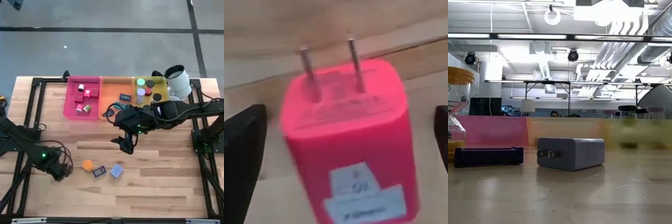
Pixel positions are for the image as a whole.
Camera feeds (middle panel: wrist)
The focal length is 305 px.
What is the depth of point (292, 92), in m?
0.09
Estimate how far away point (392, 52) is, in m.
0.10
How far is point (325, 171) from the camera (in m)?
0.08
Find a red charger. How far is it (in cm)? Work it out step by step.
Location: (348, 141)
Opposite edges: (287, 144), (411, 126)
Span in the image = sqrt((411 - 287)^2 + (144 - 126)^2) = 125 px
Real span: about 3.1 cm
Depth = focal length * real span / span in the image = 305 * 3.1 / 125 = 7.6 cm
